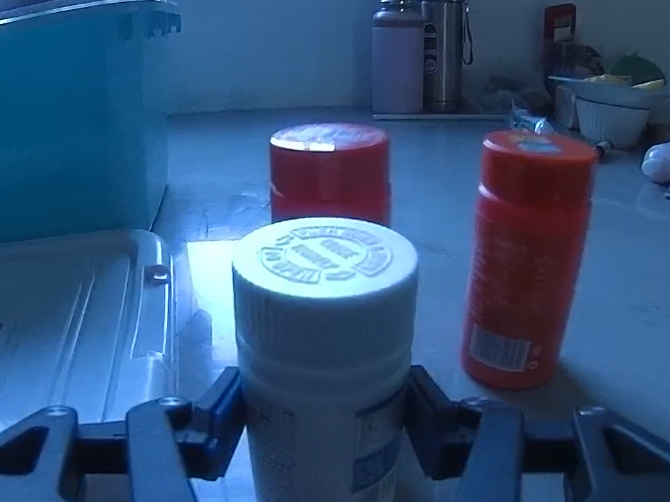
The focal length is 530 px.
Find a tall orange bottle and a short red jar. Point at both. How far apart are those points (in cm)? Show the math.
Tall orange bottle: at (528, 260), depth ≈ 19.6 cm
Short red jar: at (330, 172), depth ≈ 19.2 cm
Gap in the image plane ≈ 8.3 cm
Depth gap = 19.6 - 19.2 = 0.4 cm
Straight-line distance = √(gap in the image plane² + depth gap²) = √(8.3² + 0.4²) = 8.3 cm
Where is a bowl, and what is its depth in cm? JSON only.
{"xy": [613, 119], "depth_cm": 62.6}
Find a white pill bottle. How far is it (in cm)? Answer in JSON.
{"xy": [326, 331], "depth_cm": 9.8}
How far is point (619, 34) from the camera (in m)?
0.862
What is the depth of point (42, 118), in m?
0.300
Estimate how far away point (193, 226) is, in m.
0.400
